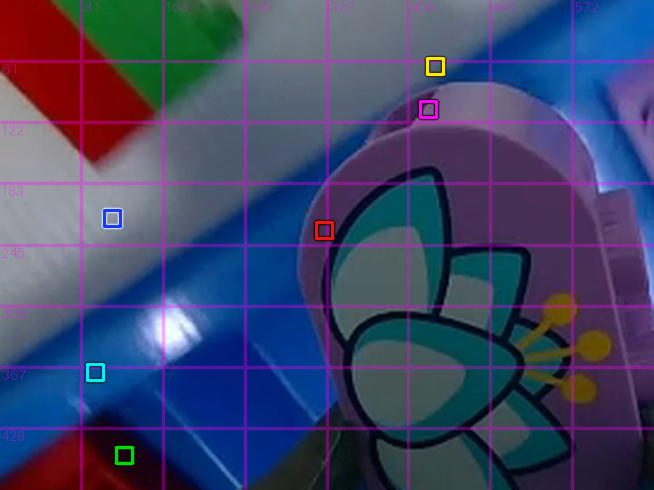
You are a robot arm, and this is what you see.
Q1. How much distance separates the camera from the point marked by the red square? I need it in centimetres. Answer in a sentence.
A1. Seen from the camera, the point marked by the red square lies at a depth of 11.7 cm.

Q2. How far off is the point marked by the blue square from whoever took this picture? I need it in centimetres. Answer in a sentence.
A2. The z-distance from the camera to the point marked by the blue square is 26.0 cm.

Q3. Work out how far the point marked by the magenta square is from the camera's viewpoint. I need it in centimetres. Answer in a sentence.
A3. The point marked by the magenta square has a depth from the camera of 11.6 cm.

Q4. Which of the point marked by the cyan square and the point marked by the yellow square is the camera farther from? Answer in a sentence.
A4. From the camera's viewpoint, the farther of the point marked by the cyan square and the point marked by the yellow square is the point marked by the yellow square.

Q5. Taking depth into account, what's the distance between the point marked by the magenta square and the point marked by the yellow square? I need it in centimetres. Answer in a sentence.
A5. The real-world distance between the point marked by the magenta square and the point marked by the yellow square is approximately 13.1 cm.

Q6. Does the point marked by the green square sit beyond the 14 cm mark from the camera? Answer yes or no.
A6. yes

